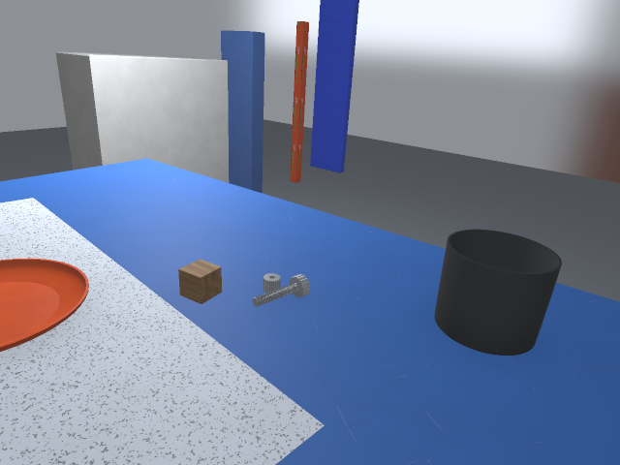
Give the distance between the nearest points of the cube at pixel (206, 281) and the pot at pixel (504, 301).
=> About 22.6 centimeters
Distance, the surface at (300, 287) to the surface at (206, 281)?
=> About 9.8 centimeters
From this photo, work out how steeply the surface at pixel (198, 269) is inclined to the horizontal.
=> About 0 degrees
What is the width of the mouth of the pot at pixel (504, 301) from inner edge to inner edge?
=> About 9.7 centimeters
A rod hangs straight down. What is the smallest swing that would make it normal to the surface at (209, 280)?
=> About 89 degrees
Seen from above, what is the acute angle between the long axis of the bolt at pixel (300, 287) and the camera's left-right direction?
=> About 41 degrees
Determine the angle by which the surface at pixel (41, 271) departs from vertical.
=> About 67 degrees
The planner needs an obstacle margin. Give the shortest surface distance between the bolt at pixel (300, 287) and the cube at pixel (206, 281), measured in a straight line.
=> About 4.9 centimeters
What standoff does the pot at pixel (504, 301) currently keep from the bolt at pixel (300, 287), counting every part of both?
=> About 13.1 centimeters
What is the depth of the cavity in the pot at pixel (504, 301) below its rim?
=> About 7.7 centimeters
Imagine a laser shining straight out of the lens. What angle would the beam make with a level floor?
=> About 22 degrees
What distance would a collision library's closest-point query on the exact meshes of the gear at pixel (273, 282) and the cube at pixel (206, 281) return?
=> About 4.5 centimeters
